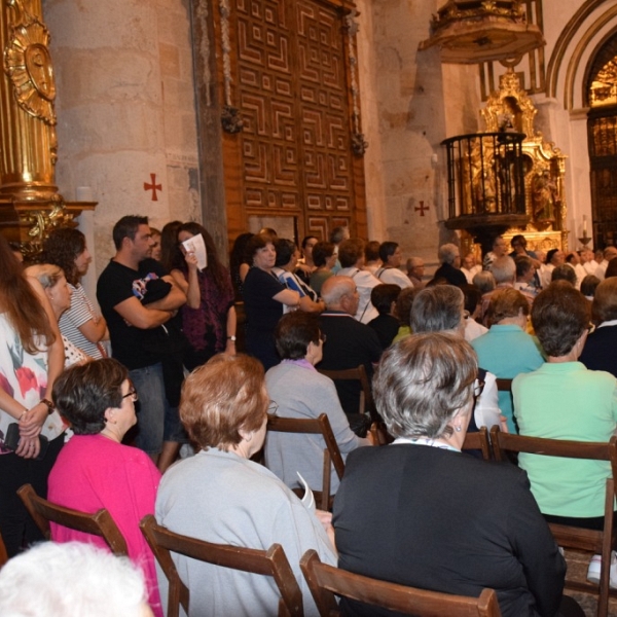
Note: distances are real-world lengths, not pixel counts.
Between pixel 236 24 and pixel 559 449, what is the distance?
7233 millimetres

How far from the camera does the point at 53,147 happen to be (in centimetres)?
627

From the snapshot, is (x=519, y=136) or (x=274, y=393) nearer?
(x=274, y=393)

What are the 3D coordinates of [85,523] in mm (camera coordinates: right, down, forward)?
(-574, 556, 2207)

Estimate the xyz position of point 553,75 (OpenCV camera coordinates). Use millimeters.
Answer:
(4516, -4289, 15750)

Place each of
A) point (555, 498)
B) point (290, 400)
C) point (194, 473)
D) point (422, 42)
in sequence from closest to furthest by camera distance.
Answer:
point (194, 473) < point (555, 498) < point (290, 400) < point (422, 42)

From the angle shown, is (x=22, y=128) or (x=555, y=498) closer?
(x=555, y=498)

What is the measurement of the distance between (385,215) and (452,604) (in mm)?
10906

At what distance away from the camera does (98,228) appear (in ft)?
23.2

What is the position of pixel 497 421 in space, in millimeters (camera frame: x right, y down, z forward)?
(746, 445, 3383)

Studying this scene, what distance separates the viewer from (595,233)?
659 inches

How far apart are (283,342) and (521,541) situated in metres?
2.07

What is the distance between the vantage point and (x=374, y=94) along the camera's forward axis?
12.2 m

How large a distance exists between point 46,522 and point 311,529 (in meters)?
0.82

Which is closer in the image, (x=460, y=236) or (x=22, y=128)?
(x=22, y=128)

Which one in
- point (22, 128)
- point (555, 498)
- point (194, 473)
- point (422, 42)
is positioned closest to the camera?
point (194, 473)

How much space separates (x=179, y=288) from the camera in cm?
491

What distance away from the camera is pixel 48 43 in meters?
6.33

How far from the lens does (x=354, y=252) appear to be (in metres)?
6.77

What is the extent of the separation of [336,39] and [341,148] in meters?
1.37

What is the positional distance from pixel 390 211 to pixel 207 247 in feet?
24.3

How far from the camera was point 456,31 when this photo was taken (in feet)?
37.2

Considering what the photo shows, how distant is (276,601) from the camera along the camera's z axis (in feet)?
7.06
